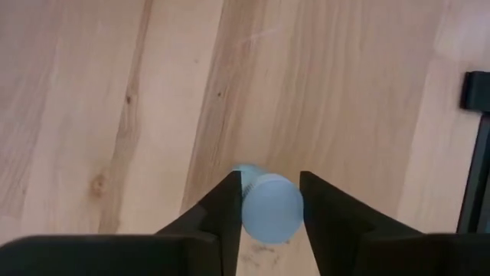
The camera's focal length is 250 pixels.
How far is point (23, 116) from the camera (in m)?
0.15
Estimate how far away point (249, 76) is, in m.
0.16
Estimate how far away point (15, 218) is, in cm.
15.2
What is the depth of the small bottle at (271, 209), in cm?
10.3
